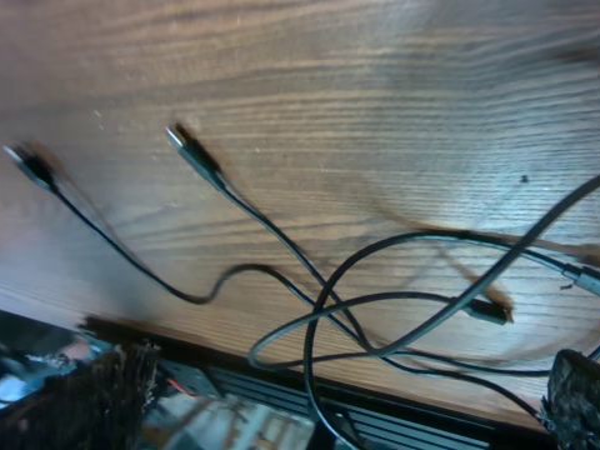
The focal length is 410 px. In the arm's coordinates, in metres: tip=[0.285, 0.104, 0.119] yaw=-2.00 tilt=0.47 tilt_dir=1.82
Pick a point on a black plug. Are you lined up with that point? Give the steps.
Black plug: pixel (30, 163)
Going straight down, the gripper lands at: (459, 128)
Offset right in the image: about -0.347 m
Offset up in the image: about -0.098 m
Image right, in the arm's axes = (cos(yaw), sin(yaw)) = (cos(-2.00), sin(-2.00)) = (-0.416, -0.909)
Image up, in the arm's axes = (-sin(yaw), cos(yaw)) = (0.909, -0.416)
Move = offset right * image right + offset up * image up = -0.347 * (-0.416, -0.909) + (-0.098) * (0.909, -0.416) = (0.055, 0.356) m
Target = tip + move = (0.285, 0.104) + (0.055, 0.356) = (0.340, 0.460) m
Length of the move = sqrt(0.055^2 + 0.356^2) = 0.360 m
Lined up (within 0.02 m)? 0.360 >= 0.02, so no
